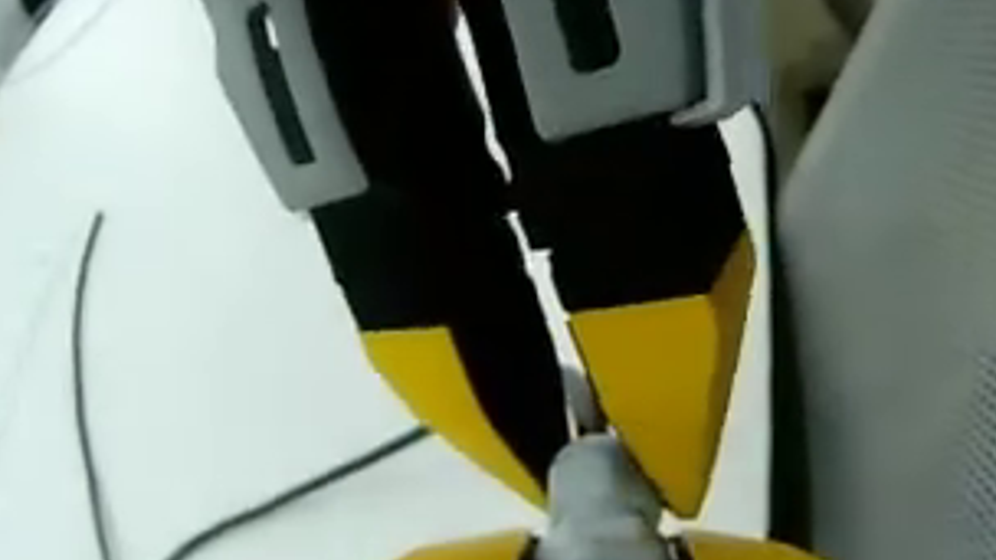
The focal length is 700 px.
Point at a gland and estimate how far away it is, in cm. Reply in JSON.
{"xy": [601, 528], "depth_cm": 9.9}
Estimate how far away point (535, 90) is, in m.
0.076
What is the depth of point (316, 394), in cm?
32.2
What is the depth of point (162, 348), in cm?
37.2
